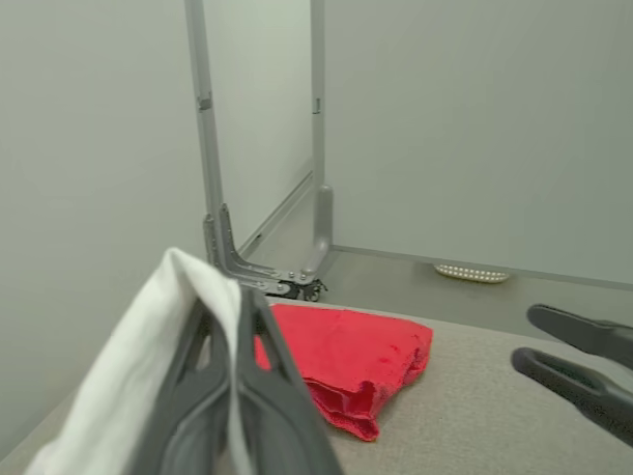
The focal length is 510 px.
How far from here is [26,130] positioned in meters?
0.43

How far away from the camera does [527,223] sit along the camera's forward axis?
75.3 cm

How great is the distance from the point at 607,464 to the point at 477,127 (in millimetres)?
453

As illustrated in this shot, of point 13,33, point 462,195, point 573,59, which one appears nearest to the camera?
point 13,33

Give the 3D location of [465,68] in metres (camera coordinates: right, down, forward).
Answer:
(0.186, -0.213, 0.690)

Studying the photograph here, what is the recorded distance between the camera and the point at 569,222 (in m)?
0.73

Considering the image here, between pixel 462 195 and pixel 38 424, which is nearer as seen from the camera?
pixel 38 424

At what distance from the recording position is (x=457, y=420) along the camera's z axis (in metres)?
0.41

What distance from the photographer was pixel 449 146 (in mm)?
746

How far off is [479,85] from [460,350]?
0.36m

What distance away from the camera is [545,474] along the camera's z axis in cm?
37.4

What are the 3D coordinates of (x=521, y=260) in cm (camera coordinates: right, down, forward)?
(29.5, 3.5, 78.8)

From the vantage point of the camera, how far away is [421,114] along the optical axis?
0.75 m

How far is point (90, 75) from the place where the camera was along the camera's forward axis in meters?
0.51

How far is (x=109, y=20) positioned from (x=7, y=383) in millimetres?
387

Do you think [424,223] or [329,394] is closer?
[329,394]

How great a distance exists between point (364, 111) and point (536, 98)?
22.7 centimetres

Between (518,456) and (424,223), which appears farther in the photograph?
(424,223)

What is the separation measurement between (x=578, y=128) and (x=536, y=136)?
1.84 inches

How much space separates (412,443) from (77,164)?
411mm

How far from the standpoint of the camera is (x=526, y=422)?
416 millimetres

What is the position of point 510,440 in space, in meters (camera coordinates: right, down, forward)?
(0.145, 0.154, 0.398)

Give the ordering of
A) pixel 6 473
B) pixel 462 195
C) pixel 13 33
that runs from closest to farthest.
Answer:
pixel 6 473, pixel 13 33, pixel 462 195
